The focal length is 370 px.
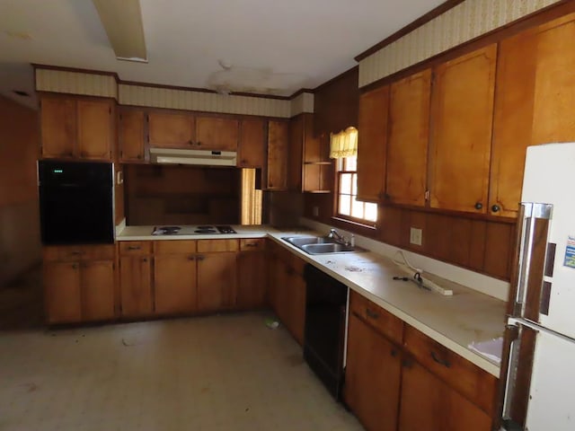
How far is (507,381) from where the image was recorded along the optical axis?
1.09 metres

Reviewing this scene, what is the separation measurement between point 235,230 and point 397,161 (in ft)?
7.65

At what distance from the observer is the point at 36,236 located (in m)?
5.64

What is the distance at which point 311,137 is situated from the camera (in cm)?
392

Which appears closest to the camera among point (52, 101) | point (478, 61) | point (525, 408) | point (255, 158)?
point (525, 408)

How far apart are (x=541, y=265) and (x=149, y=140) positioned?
3659mm

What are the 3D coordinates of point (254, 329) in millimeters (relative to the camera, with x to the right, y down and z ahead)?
(-319, 1106, 3568)

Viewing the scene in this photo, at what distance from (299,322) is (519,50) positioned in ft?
7.96

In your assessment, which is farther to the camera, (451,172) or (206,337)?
(206,337)

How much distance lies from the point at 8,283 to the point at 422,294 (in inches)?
201

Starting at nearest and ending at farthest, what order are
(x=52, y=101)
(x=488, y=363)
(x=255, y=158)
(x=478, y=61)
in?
1. (x=488, y=363)
2. (x=478, y=61)
3. (x=52, y=101)
4. (x=255, y=158)

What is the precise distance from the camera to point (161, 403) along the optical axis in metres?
2.39

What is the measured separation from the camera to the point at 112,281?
3537 mm

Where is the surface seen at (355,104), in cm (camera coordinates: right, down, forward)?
(57, -94, 310)

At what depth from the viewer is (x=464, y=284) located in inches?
82.0

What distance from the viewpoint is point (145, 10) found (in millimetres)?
2111

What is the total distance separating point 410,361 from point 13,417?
2360 millimetres

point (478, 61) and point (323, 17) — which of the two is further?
point (323, 17)

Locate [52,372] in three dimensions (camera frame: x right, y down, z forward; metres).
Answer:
(-1.75, 1.17, 2.74)

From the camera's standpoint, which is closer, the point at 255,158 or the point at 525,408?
the point at 525,408

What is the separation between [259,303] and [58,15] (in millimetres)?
3006

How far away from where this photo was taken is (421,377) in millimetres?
1638

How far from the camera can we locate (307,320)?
2.83m
